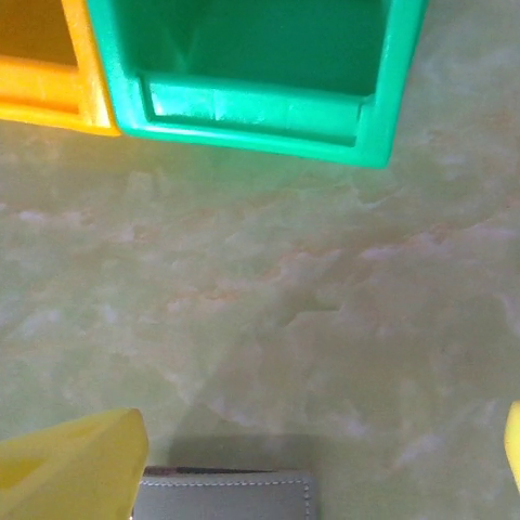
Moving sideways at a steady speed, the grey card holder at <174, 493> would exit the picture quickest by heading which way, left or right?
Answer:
left
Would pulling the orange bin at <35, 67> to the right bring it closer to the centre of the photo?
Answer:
yes
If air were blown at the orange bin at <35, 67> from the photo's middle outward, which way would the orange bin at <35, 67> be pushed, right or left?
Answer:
left
